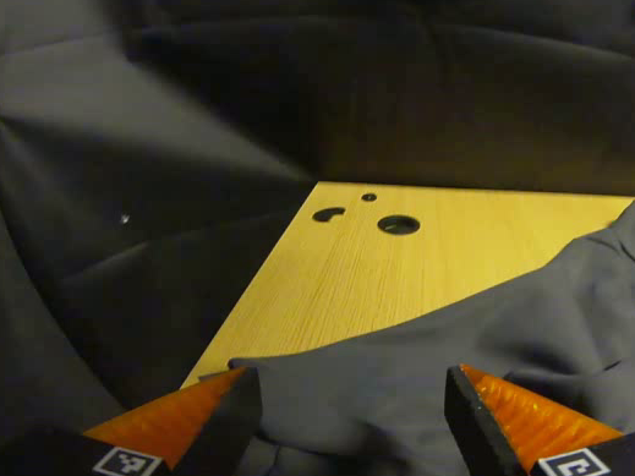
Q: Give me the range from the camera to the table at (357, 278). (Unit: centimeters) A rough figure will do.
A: 39 cm
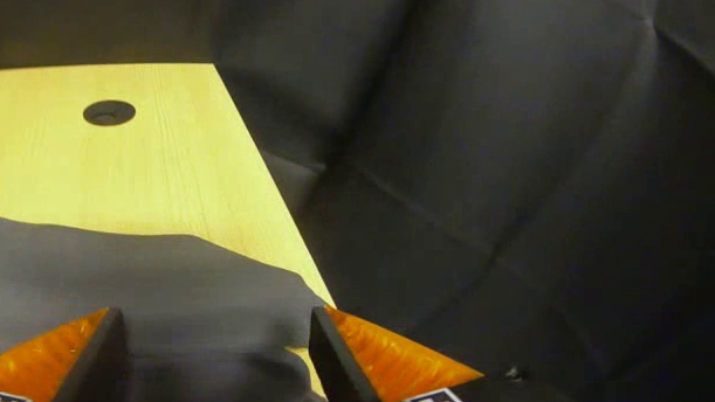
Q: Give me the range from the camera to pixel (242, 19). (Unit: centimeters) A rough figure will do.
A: 38 cm
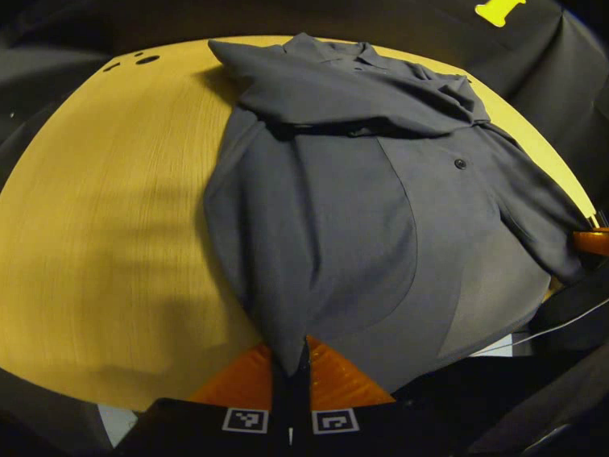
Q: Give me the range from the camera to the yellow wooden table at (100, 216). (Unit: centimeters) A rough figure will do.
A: 17 cm
